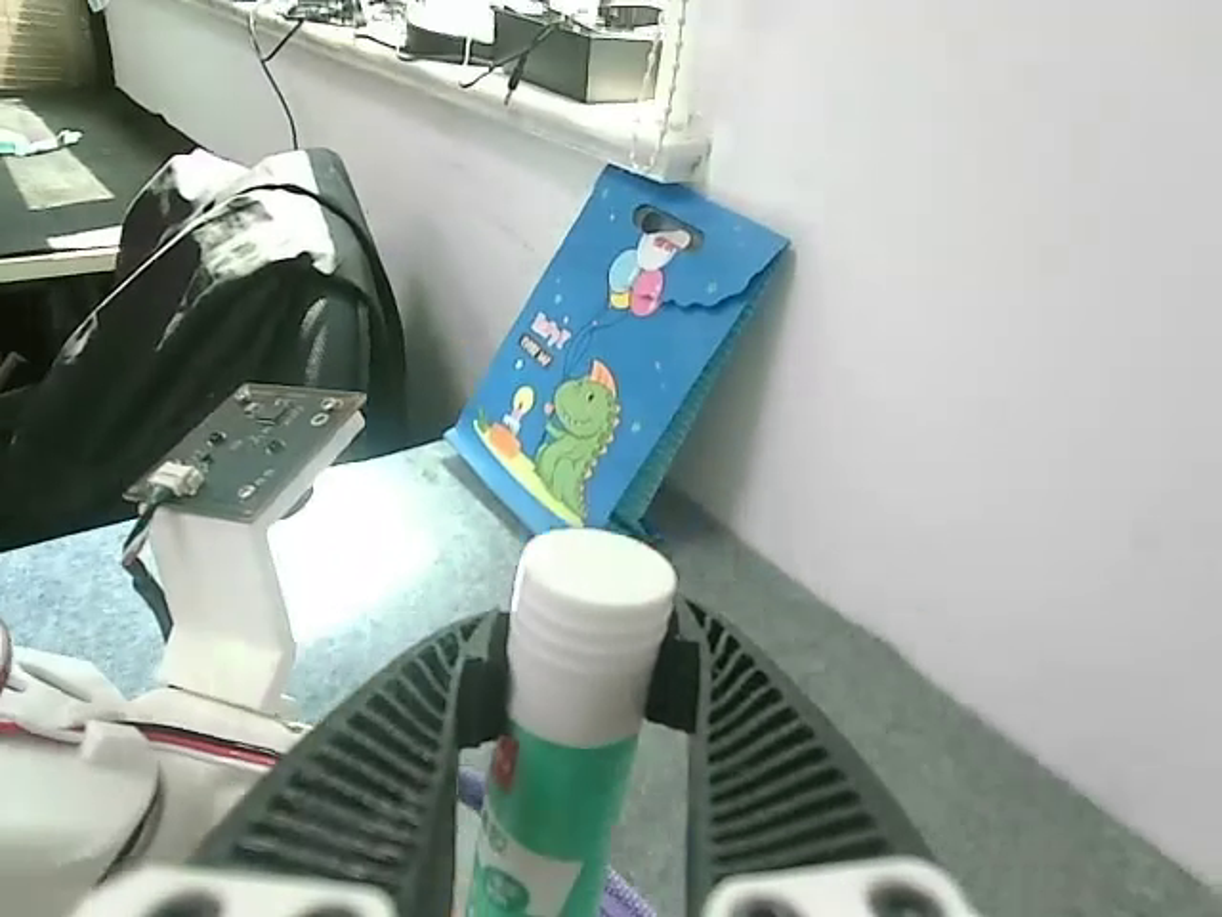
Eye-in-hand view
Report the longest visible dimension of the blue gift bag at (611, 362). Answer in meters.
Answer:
0.264 m
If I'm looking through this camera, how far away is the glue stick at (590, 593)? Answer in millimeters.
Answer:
115 mm
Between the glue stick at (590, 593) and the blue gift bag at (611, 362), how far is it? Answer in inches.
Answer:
19.6 in
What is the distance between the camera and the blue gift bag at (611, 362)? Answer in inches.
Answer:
23.8 in
